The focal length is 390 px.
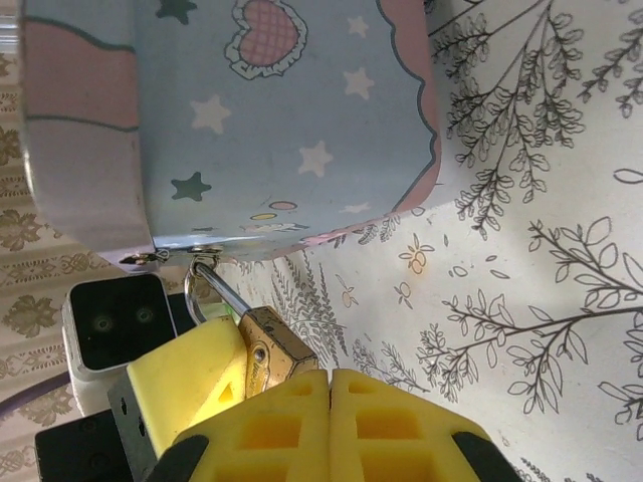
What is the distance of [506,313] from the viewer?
98 millimetres

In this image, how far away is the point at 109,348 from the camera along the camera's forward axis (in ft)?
0.557

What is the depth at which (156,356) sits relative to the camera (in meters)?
0.114

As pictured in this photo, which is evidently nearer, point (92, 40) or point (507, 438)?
point (92, 40)

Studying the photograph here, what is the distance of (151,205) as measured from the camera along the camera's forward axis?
79 mm

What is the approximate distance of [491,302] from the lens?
102mm

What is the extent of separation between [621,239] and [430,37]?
68 mm

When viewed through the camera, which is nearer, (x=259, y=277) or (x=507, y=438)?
(x=507, y=438)

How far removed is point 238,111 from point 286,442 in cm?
6.3

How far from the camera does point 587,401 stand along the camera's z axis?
82 millimetres

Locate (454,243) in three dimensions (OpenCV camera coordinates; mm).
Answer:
(37, 1, 110)

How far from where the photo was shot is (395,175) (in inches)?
3.56

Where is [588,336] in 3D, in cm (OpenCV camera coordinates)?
(5.4, 2.0, 7.9)

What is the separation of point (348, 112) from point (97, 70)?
4.7 cm

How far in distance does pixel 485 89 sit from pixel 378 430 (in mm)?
78

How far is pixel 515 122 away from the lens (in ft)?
0.279

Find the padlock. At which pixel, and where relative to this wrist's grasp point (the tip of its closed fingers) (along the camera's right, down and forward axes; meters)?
(270, 351), offset (-0.015, -0.006, 0.011)

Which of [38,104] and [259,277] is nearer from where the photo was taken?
[38,104]
